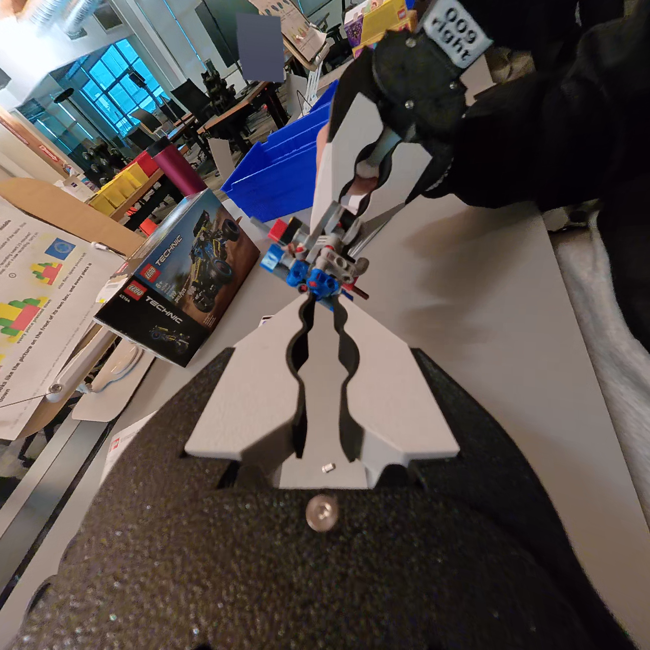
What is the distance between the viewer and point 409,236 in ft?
1.224

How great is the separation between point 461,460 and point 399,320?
244 mm

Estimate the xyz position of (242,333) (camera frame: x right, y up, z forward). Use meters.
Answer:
(-0.125, -0.014, 0.416)

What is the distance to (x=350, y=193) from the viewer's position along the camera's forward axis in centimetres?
24.4

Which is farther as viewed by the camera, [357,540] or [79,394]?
[79,394]

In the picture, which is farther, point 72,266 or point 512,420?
point 72,266

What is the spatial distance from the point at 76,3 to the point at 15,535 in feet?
25.780

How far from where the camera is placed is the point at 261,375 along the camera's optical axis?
0.085 m

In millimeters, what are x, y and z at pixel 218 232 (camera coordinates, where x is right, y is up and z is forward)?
(-179, 155, 459)

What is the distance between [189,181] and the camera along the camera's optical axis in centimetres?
65.7

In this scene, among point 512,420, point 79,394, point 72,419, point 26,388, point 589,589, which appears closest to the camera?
point 589,589

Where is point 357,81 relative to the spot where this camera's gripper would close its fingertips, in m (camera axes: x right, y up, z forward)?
(0.021, 0.141, 0.022)

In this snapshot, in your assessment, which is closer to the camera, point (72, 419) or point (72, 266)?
point (72, 266)

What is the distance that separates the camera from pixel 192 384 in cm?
8.2

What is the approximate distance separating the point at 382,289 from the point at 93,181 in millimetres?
2737

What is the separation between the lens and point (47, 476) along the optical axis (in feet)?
1.410

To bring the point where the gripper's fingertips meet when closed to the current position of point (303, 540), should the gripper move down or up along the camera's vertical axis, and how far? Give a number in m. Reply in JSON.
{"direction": "down", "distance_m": 0.051}

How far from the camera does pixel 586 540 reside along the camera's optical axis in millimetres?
154

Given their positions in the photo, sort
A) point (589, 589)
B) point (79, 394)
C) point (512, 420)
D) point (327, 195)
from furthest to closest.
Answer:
point (79, 394)
point (512, 420)
point (327, 195)
point (589, 589)

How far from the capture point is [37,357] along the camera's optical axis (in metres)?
0.354

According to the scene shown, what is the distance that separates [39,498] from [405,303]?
59.7cm

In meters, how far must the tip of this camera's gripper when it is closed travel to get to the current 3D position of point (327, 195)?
0.068

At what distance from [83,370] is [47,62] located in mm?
7643

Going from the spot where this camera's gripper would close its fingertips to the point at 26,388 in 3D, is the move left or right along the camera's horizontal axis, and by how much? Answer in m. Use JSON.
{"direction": "left", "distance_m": 0.371}

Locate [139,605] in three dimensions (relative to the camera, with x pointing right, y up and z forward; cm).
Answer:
(-2.7, -4.1, 4.0)

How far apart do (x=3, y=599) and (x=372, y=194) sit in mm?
612

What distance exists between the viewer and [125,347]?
56.2cm
